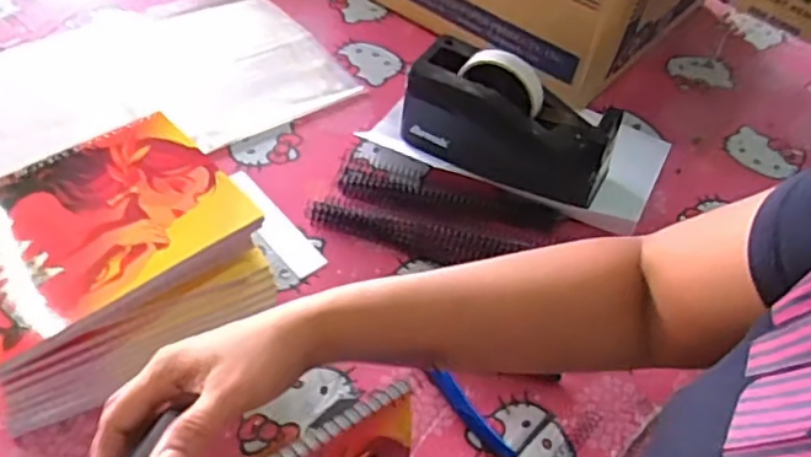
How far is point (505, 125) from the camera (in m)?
0.64
